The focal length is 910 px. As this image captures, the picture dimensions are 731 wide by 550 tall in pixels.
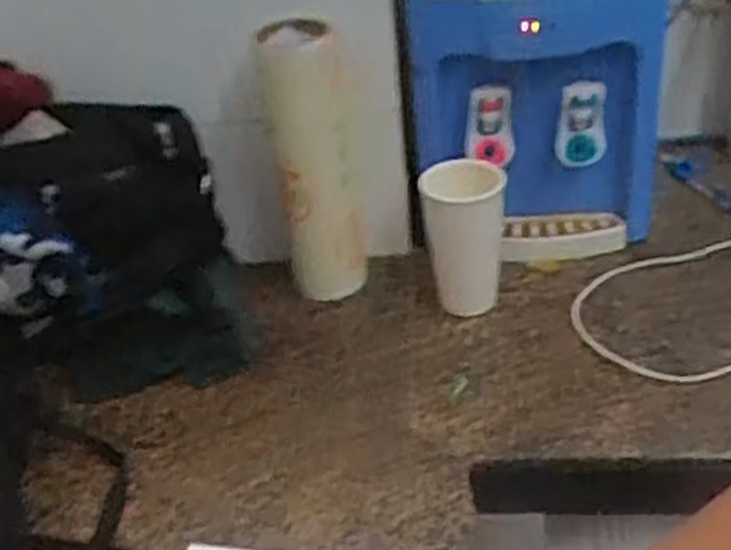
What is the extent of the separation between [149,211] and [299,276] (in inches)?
7.66

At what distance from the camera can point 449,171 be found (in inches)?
37.24

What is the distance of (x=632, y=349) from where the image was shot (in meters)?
0.947

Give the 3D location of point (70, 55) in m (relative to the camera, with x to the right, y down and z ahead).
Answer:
(-0.412, -0.307, 1.268)

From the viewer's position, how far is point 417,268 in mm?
1085

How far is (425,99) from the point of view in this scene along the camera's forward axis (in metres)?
1.023

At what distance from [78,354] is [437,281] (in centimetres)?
41.8

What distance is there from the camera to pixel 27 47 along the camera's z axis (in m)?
1.293

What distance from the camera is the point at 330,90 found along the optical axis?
3.013 ft

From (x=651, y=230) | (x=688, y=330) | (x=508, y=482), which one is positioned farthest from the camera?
(x=651, y=230)

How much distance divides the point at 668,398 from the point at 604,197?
1.150 feet

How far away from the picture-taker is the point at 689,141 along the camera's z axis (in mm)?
1253

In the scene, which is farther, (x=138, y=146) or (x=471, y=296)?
(x=471, y=296)

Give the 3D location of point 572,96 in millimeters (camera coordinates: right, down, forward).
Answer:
(218, -188, 978)

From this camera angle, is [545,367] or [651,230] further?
[651,230]

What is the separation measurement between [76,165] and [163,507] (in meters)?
0.396

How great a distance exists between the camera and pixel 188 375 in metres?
0.973

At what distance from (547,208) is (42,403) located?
2.070ft

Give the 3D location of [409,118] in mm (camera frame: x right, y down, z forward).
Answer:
(50, -179, 1053)

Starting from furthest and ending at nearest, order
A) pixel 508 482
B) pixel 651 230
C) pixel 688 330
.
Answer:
pixel 651 230 → pixel 688 330 → pixel 508 482

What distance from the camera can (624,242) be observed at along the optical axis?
3.580ft

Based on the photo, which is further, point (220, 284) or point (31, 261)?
point (220, 284)

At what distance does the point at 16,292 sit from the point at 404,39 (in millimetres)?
486
